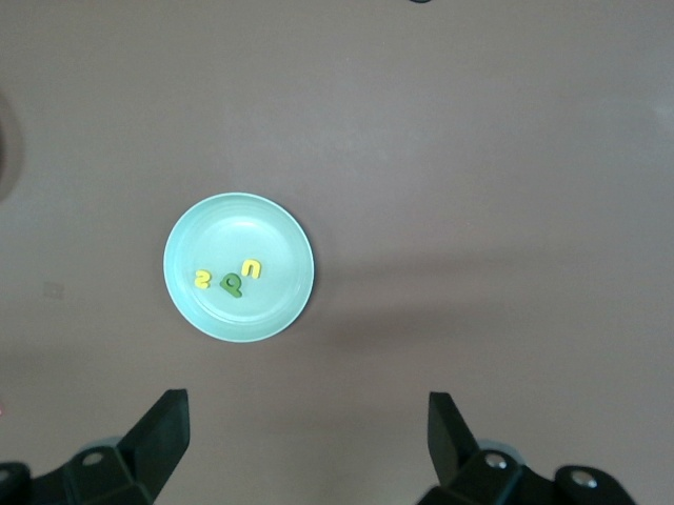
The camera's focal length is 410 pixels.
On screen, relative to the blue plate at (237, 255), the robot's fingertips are lower.
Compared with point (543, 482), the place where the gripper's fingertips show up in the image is higher.
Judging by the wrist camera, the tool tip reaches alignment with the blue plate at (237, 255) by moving up.
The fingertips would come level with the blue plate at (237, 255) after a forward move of 39.5 cm.
